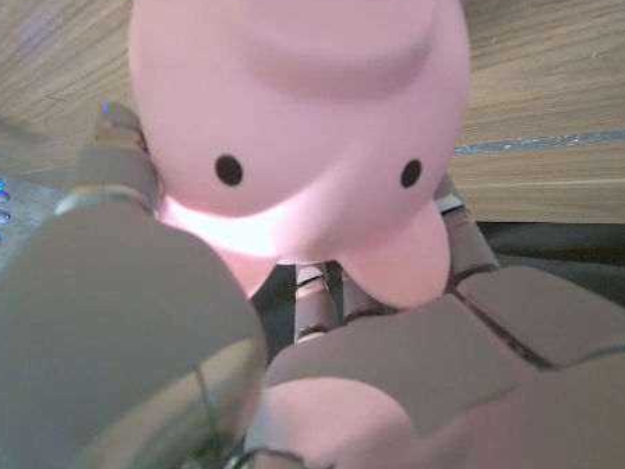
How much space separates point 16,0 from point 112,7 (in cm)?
6.0

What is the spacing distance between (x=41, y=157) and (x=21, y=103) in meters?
0.205

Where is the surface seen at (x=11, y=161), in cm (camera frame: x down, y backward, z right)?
(-11.2, -52.3, -50.2)

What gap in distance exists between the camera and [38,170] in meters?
0.555

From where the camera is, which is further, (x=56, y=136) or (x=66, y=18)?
(x=56, y=136)

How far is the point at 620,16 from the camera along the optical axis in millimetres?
145

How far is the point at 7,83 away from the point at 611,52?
442mm

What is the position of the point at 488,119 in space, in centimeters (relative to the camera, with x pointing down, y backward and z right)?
(-8.0, -23.6, 13.4)

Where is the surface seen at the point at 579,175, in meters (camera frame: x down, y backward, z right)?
(-0.052, -0.297, 0.256)

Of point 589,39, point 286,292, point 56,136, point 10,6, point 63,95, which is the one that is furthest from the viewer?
point 286,292

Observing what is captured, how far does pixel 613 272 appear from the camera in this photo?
41.6cm

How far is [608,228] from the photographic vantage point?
0.433m

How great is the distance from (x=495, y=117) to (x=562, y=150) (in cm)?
8.0

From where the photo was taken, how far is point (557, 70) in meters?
0.181

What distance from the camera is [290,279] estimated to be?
68.1cm

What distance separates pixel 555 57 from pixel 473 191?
0.220m

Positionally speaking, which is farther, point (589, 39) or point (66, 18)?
point (66, 18)

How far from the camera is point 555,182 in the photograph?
32.0 centimetres

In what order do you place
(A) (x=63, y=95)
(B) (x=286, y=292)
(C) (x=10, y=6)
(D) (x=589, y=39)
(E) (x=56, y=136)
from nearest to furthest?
(D) (x=589, y=39) → (C) (x=10, y=6) → (A) (x=63, y=95) → (E) (x=56, y=136) → (B) (x=286, y=292)

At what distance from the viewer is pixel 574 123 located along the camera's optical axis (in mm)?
225

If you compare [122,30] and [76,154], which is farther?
[76,154]

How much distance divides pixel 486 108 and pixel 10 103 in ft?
1.451

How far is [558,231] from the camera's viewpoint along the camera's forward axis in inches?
18.11
